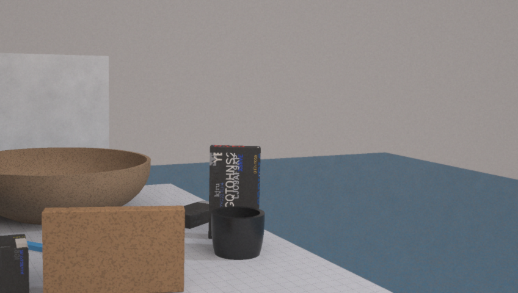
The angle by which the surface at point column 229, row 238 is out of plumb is 4 degrees.
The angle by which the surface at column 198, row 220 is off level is 90 degrees.
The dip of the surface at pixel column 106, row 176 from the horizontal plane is 88 degrees.
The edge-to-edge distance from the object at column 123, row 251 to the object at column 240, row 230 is 6.9 centimetres.
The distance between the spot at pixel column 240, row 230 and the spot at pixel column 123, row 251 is 11.3 centimetres.
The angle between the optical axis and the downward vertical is 83 degrees.
